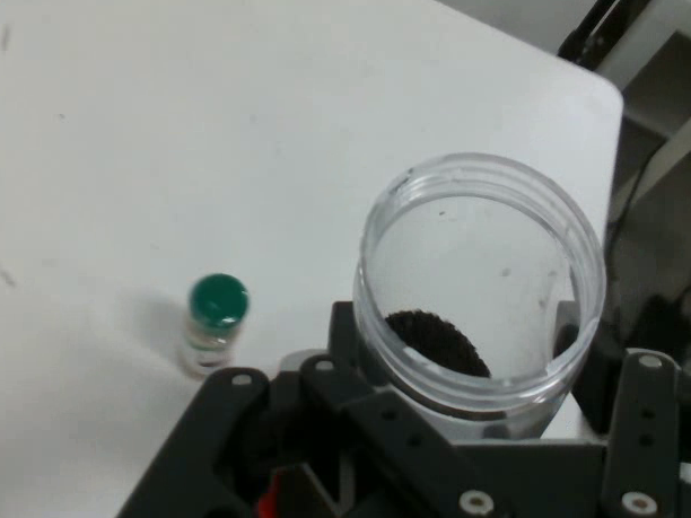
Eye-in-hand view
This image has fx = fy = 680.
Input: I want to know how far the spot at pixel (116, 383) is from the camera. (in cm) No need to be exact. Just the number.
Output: 48
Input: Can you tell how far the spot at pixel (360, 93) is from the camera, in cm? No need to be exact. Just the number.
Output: 67
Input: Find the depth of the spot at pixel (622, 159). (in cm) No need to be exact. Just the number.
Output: 146
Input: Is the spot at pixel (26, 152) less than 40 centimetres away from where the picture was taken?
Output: no
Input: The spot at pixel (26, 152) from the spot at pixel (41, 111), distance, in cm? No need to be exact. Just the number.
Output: 4
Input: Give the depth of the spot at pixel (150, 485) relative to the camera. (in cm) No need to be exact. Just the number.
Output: 11
